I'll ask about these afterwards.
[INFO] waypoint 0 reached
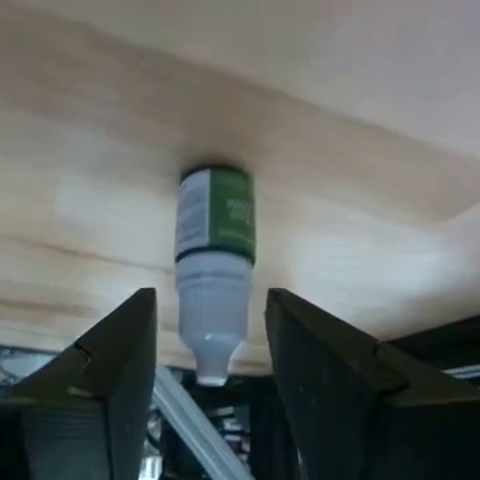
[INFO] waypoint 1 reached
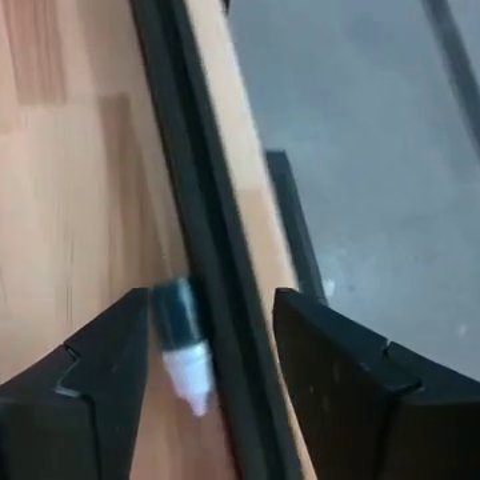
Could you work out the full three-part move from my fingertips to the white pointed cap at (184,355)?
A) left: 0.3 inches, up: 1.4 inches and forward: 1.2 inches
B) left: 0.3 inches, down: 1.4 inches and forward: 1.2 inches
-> B
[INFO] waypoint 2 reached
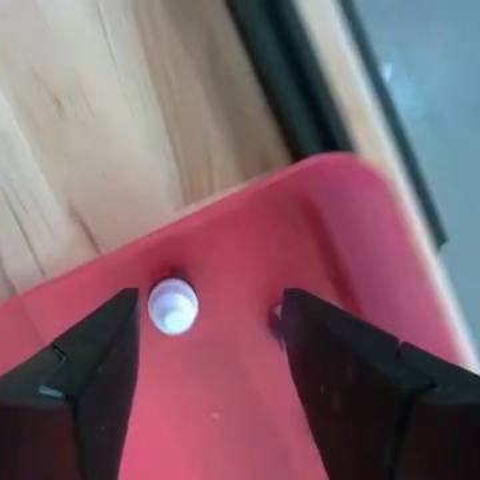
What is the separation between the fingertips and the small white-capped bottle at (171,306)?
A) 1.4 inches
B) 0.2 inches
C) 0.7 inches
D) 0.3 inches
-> A
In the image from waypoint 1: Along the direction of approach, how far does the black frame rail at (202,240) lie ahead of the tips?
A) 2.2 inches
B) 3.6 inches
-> A
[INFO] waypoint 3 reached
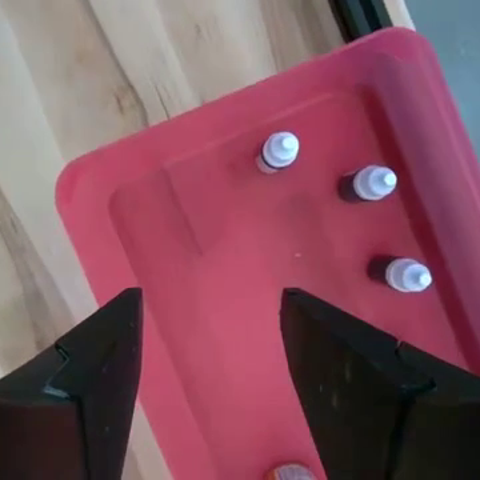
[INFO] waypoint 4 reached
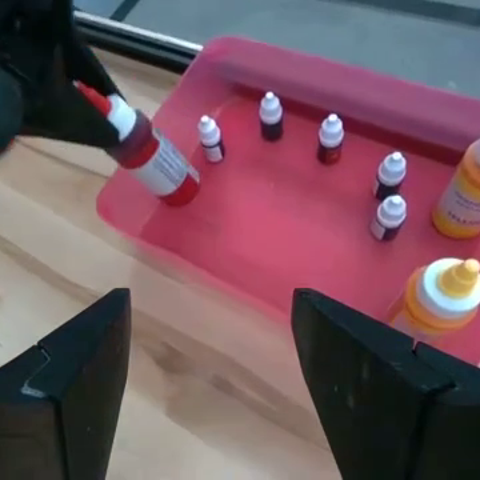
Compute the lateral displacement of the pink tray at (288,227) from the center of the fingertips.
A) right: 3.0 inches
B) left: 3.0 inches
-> A
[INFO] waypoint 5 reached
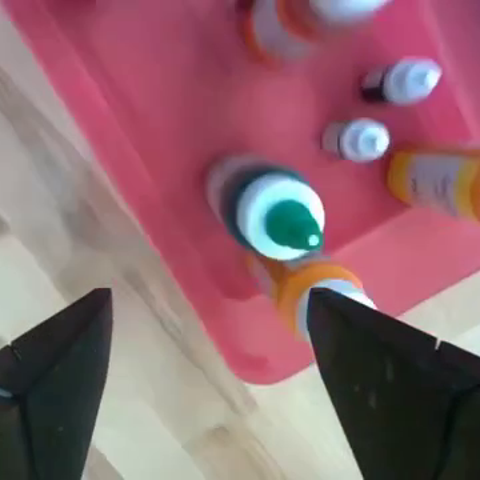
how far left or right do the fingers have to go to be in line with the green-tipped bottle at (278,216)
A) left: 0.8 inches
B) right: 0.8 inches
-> B
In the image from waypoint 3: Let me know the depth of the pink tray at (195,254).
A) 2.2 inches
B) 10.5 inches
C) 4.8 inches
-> B
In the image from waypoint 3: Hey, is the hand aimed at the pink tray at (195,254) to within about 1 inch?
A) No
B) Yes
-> A
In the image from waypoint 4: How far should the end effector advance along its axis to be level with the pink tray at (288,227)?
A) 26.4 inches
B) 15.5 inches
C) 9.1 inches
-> C
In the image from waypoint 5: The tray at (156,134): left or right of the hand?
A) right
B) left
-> B
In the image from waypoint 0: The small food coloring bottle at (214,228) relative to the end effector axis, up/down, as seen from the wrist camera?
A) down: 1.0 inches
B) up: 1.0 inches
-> B
